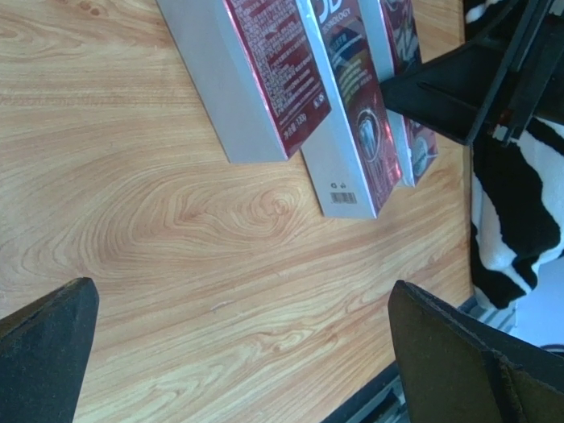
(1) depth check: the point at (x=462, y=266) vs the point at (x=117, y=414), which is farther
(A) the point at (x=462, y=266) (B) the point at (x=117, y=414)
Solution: (A)
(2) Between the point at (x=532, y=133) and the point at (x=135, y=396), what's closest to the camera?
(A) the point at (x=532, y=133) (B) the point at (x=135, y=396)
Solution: (B)
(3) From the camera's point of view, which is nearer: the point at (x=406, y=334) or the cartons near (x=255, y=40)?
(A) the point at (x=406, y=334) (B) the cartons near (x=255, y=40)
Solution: (A)
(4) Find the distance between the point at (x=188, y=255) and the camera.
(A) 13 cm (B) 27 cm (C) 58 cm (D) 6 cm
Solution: (B)
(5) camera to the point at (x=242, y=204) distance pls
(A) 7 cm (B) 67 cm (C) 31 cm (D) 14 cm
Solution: (C)
